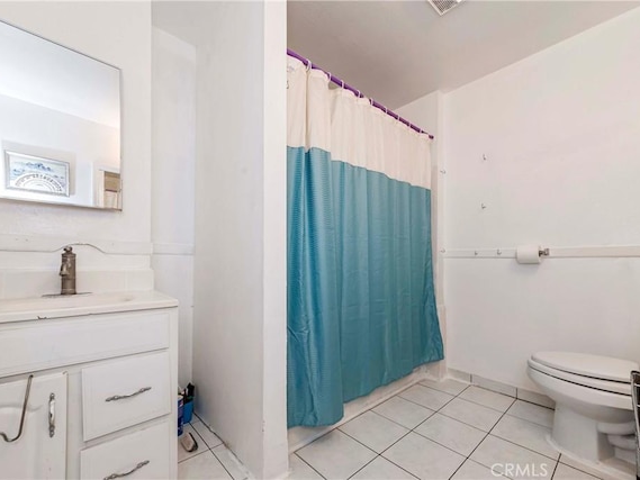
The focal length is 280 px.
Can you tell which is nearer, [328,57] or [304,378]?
[304,378]

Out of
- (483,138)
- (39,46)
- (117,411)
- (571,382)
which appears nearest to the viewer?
(117,411)

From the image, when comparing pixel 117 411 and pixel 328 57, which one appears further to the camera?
pixel 328 57

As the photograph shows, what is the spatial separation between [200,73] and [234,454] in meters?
2.00

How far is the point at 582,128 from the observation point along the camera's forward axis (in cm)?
169

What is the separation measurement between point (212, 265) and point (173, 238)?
0.34 metres

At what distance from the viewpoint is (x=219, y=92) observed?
1.44 meters

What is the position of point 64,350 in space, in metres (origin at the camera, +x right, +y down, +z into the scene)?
(-0.70, 0.30, 0.75)

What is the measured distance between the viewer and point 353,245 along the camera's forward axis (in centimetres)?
160

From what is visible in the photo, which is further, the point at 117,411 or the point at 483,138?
the point at 483,138

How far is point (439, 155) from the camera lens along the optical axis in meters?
2.26

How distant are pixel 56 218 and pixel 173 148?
708mm

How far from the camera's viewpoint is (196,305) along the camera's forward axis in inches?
63.5

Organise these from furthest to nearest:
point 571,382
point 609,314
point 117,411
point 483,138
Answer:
1. point 483,138
2. point 609,314
3. point 571,382
4. point 117,411

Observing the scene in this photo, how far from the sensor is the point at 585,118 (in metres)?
1.68

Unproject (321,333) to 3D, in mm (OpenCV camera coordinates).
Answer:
(2, 453, 1358)

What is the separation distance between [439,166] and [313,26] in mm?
1340

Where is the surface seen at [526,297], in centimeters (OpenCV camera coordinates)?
(134, 37, 185)

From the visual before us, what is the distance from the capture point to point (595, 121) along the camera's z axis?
1652 millimetres

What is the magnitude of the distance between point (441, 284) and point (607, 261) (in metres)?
0.93

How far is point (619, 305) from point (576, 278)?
0.69 ft

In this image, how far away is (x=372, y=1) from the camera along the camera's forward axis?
1.47m

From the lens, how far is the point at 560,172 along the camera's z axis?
1.75m
